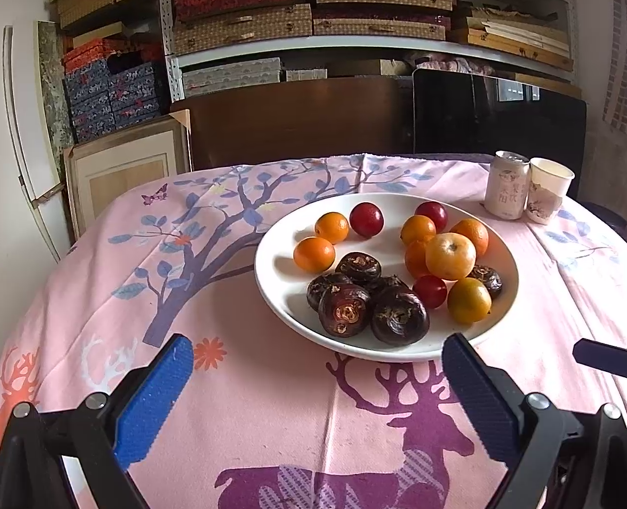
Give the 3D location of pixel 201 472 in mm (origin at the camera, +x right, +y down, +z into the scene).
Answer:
(-73, 142, 152)

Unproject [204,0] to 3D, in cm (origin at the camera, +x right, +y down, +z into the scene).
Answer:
(-38.4, -88.4, 74.1)

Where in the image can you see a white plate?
(271,273)

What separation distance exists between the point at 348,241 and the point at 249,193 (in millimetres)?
220

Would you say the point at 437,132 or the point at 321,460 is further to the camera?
the point at 437,132

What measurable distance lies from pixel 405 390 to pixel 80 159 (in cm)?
145.5

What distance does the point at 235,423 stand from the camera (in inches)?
7.29

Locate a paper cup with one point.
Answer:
[547, 189]

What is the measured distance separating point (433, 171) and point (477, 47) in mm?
939

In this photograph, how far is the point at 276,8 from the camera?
0.85 meters

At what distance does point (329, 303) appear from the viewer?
0.22 meters

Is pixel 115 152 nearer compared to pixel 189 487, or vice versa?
pixel 189 487

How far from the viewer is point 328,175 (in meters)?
0.51

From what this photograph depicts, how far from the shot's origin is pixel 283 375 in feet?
0.72

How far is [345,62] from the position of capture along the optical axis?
1.08 metres

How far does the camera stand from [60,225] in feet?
3.52

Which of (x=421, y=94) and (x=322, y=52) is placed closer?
(x=421, y=94)

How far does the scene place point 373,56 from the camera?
1075mm

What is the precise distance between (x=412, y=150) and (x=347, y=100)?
331 millimetres

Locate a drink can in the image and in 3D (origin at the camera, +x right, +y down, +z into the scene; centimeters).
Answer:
(506,184), at (26.8, -9.7, 35.6)
